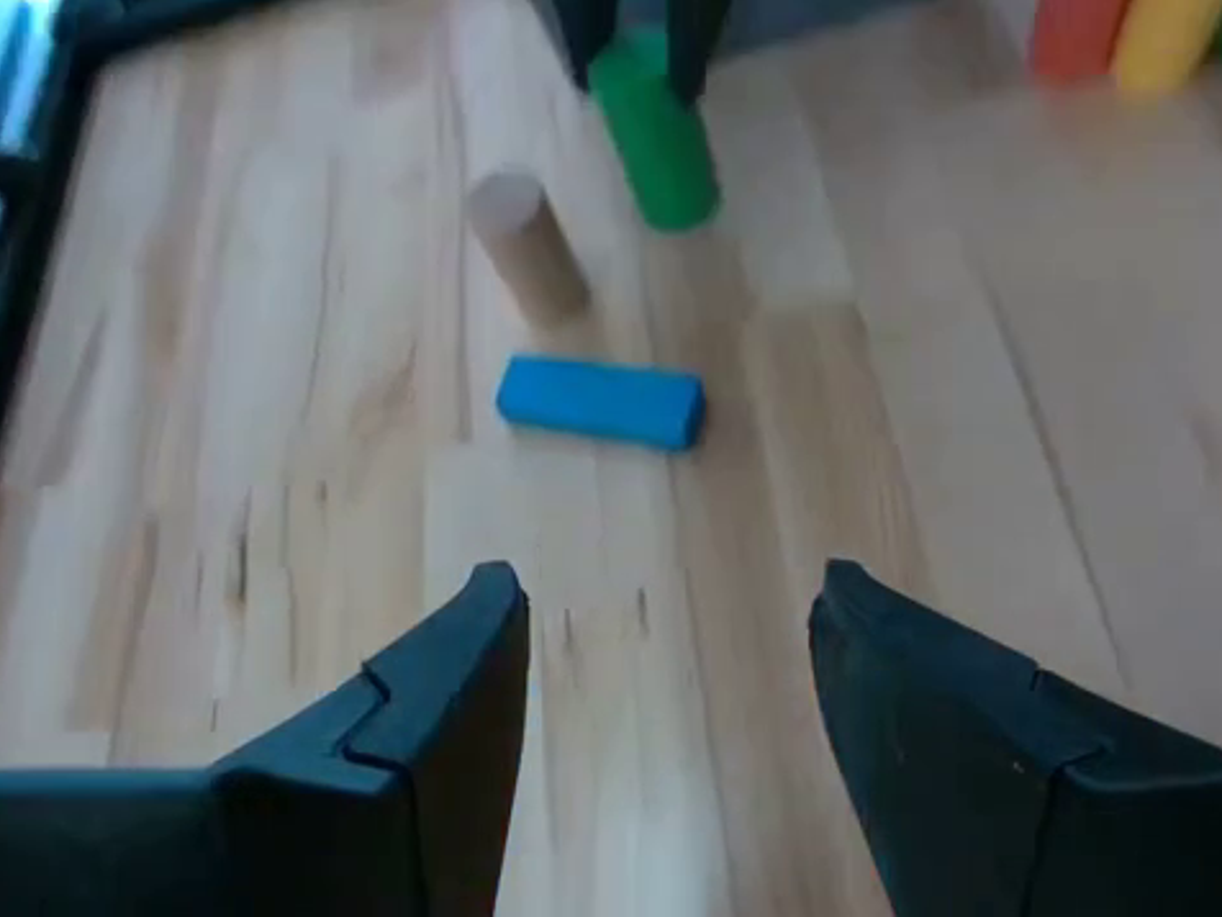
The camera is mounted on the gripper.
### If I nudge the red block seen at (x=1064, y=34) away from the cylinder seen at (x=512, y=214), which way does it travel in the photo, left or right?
Right.

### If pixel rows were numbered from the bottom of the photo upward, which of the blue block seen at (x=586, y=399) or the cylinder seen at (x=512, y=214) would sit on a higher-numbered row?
The cylinder.

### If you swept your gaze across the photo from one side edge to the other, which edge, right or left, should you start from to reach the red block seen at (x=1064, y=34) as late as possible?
Left.

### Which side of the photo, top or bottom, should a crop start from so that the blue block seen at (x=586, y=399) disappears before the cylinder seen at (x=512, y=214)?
Bottom.

